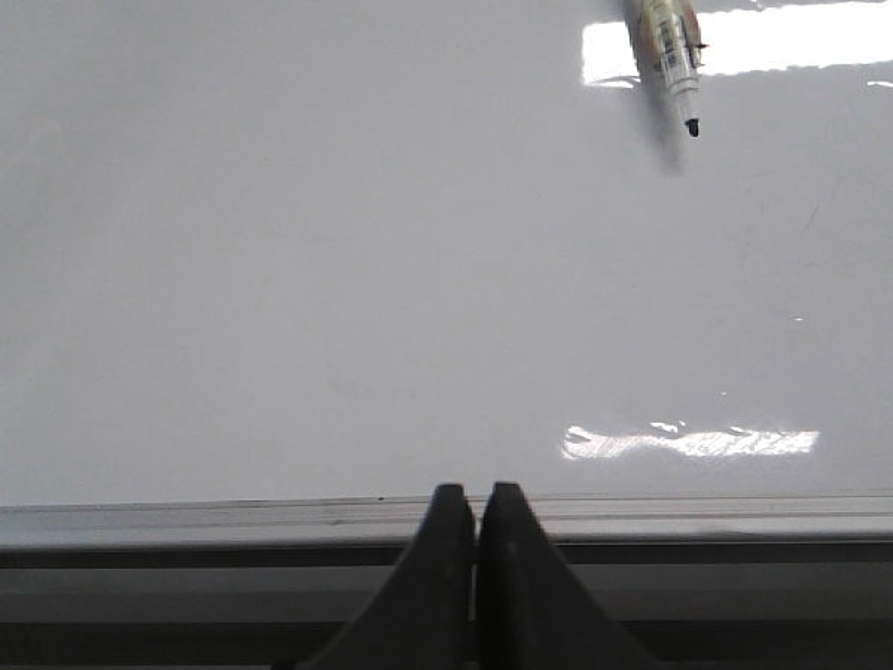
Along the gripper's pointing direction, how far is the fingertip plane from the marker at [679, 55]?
271 millimeters

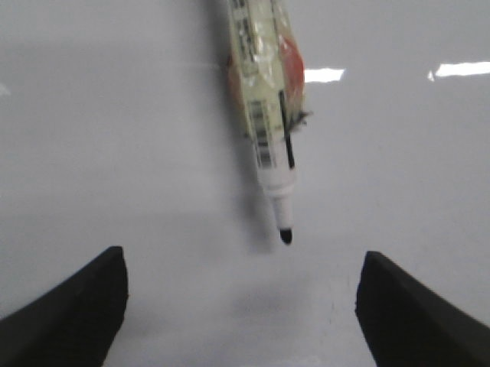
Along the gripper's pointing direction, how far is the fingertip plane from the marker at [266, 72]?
39 millimeters

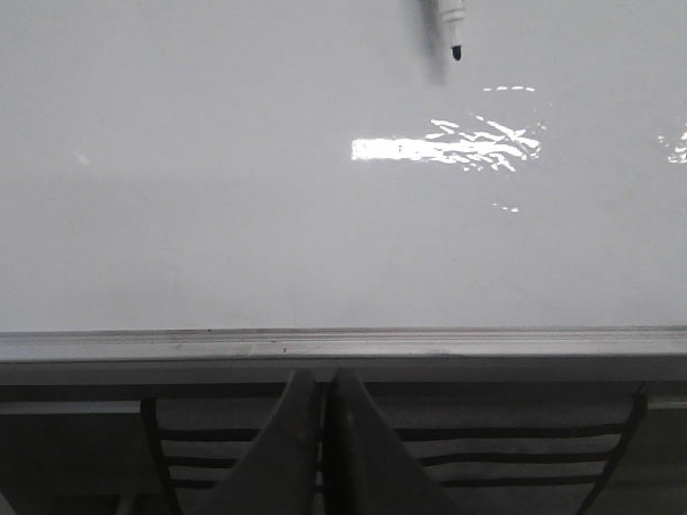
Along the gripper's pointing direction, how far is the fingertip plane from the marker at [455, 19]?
240 millimeters

